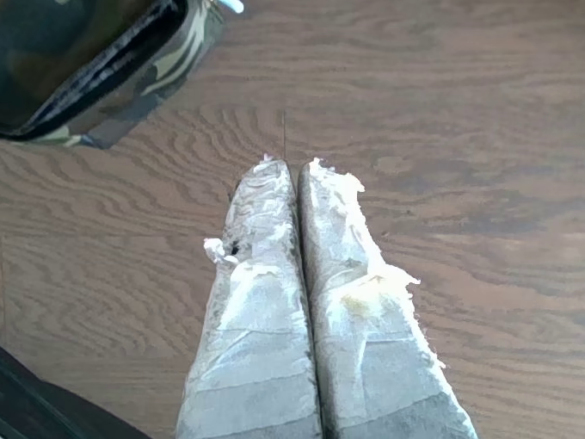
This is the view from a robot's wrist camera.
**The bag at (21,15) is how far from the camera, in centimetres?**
It's 39.6 centimetres away.

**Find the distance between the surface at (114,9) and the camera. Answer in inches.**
Estimated at 15.4 inches.

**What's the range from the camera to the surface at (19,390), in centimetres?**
It's about 37.0 centimetres away.

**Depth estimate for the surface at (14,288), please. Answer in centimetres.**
It's 56.5 centimetres away.

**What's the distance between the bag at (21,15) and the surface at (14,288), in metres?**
I'd say 0.297 metres.

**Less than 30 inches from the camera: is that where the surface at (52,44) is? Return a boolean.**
true

